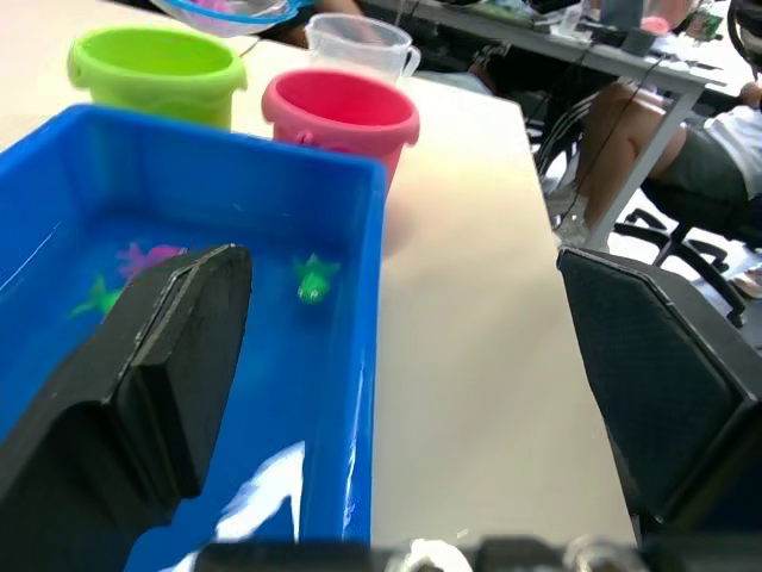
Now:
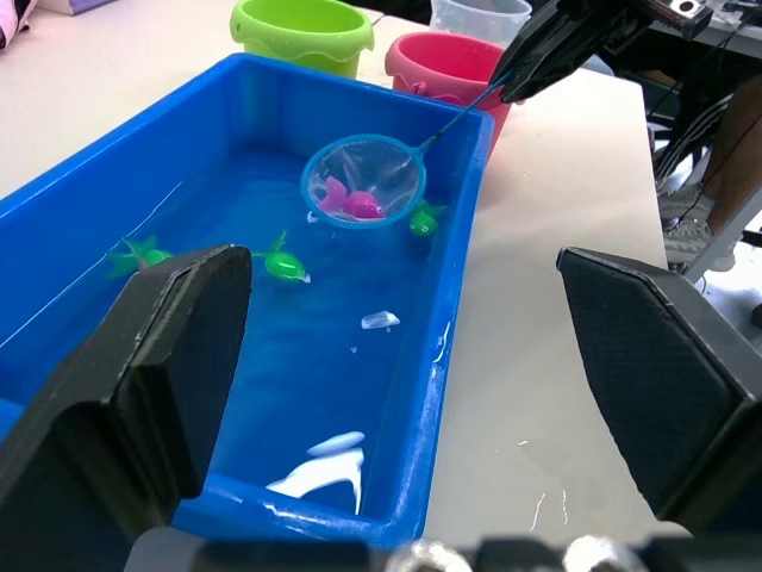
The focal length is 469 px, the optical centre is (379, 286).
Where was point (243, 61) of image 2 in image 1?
[88, 114]
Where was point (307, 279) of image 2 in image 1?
hidden
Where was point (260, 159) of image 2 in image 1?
[123, 225]
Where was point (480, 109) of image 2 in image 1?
[372, 156]
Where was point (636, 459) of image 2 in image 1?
on the gripper
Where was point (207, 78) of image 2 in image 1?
[37, 141]
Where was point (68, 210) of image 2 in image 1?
out of view
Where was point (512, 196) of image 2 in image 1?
[413, 236]
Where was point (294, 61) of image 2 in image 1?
[153, 110]
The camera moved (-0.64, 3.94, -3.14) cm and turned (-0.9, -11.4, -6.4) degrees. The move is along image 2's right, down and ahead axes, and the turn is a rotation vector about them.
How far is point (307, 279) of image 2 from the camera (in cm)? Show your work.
In image 1: hidden, so can't triangulate
Estimated depth ≈ 27.7 cm
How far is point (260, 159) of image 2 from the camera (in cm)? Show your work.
In image 1: (123, 225)
Lens distortion: small
Without the rotation = (123, 225) rotated by (0.9, 11.4, 6.4) degrees = (241, 202)
Parallax in y = 202 − 159 = 43 px
Pixels from centre = 202 − 286 = -84 px
Depth = (focal length × move down − pixels from centre × move ahead) ÷ parallax = (469 × 3.94 − (-84) × (-3.14)) ÷ 43 = (1847.86 − 263.76) ÷ 43 = 1584.1 ÷ 43 = 36.8 cm
